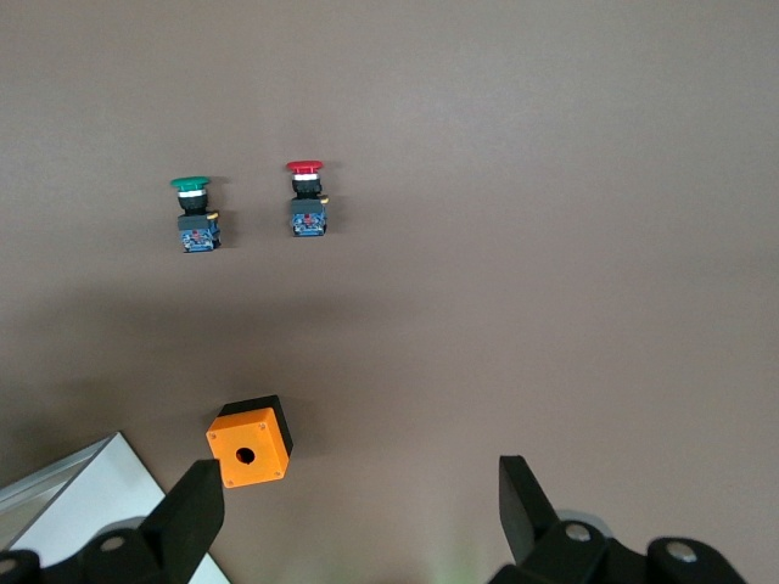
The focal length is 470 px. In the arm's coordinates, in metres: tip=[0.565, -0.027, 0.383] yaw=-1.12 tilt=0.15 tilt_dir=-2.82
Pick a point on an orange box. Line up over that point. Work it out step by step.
Orange box: pixel (248, 448)
Going straight down, the gripper lands at: (385, 256)
Offset right in the picture ~ -0.159 m
Offset up in the picture ~ -0.210 m
Picture right, in the arm's axes = (cos(yaw), sin(yaw)) = (cos(-1.12), sin(-1.12)) = (0.436, -0.900)
Picture up, in the arm's axes = (-sin(yaw), cos(yaw)) = (0.900, 0.436)
Move = offset right * picture right + offset up * picture up = -0.159 * (0.436, -0.900) + (-0.210) * (0.900, 0.436) = (-0.258, 0.052) m
Target = tip + move = (0.565, -0.027) + (-0.258, 0.052) = (0.307, 0.025) m
Distance to move = sqrt((-0.258)**2 + 0.052**2) = 0.263 m
Lined up to begin with (within 0.02 m)? 0.263 >= 0.02, so no
